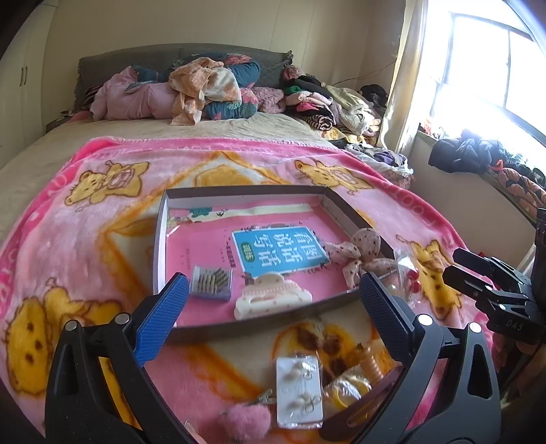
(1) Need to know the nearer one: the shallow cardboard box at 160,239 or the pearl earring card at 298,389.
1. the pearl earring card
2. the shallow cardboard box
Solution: 1. the pearl earring card
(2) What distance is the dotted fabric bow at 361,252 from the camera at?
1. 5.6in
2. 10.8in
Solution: 2. 10.8in
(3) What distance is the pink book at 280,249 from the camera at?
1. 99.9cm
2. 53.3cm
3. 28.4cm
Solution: 3. 28.4cm
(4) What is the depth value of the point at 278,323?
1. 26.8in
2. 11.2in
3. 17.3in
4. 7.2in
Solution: 4. 7.2in
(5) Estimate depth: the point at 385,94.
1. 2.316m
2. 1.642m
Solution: 2. 1.642m
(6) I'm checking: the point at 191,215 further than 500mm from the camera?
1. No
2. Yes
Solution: 1. No
